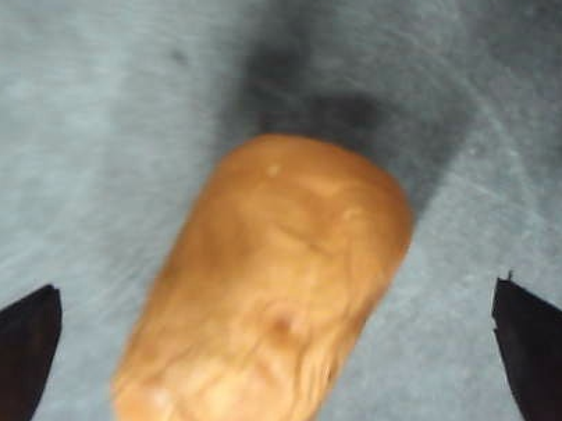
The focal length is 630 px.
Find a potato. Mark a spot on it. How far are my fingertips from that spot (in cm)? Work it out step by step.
Where the fingertips would meet: pixel (281, 304), depth ≈ 12.3 cm
Potato: pixel (263, 302), depth ≈ 12.4 cm
Forward = object depth - fingertip depth = 12.4 - 12.3 = 0.1 cm
Right of the fingertips ≈ -0.4 cm
Down from the fingertips ≈ 0.0 cm
Straight-line distance = sqrt(forward^2 + right^2 + down^2) = sqrt(0.1^2 + (-0.4)^2 + 0.0^2) = 0.4 cm
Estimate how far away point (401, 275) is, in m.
0.171
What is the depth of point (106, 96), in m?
0.170
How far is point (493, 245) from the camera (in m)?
0.166
